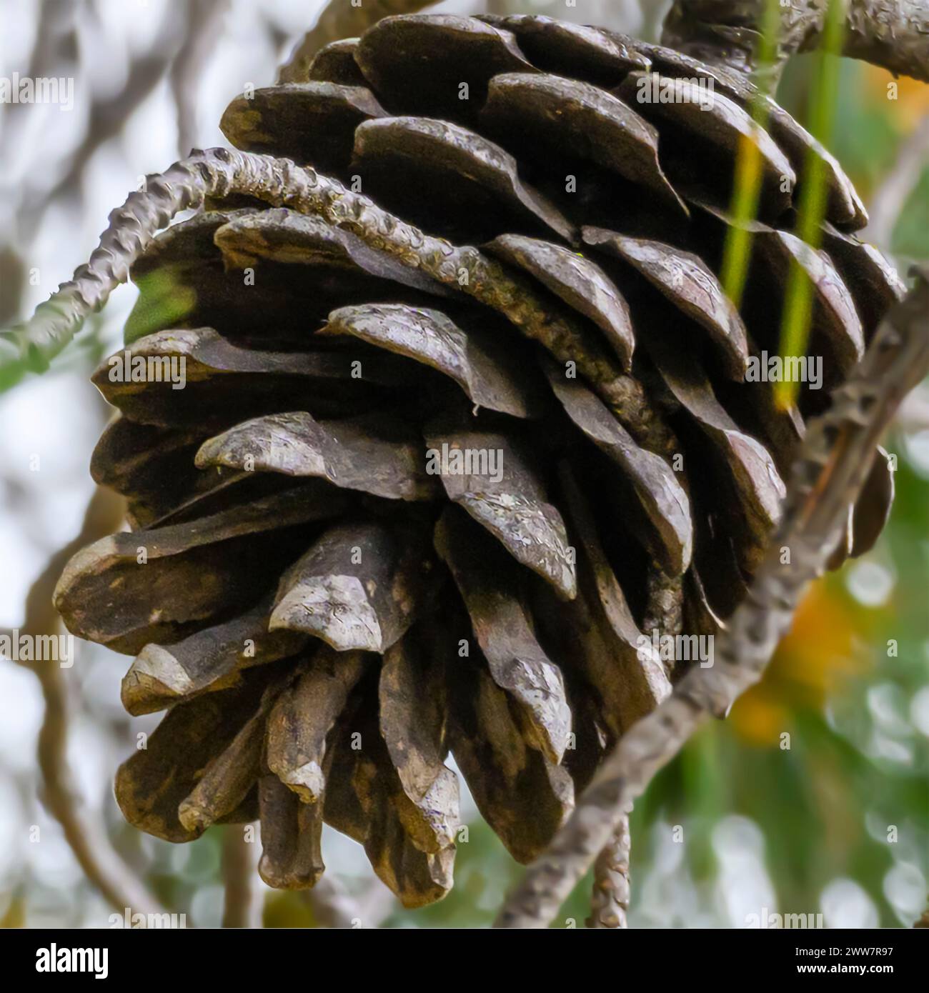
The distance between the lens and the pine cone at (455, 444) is 16cm.
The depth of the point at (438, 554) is 17cm.
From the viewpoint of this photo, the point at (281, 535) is 17cm away.
